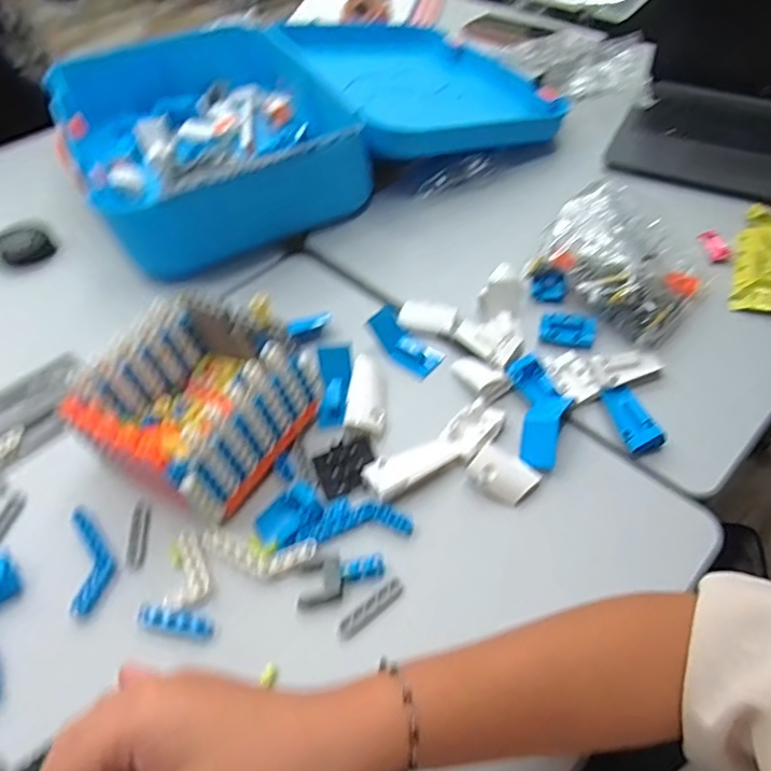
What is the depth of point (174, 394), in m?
0.420
